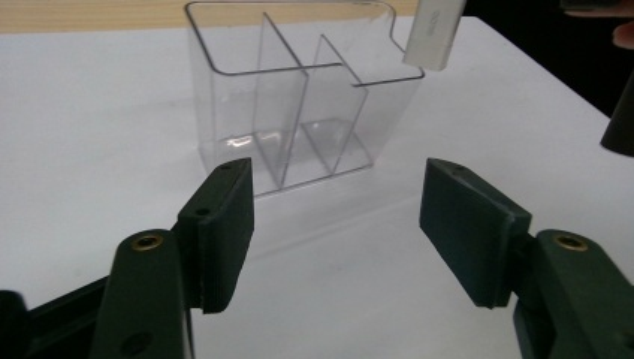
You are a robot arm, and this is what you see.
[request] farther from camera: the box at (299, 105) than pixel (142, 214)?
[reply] nope
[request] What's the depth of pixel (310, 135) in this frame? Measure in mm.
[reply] 192 mm
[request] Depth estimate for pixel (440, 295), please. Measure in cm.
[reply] 20.5 cm
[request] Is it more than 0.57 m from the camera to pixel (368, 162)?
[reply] nope
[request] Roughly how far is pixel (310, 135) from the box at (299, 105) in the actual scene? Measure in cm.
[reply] 2.8 cm
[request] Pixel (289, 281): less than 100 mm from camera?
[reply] nope
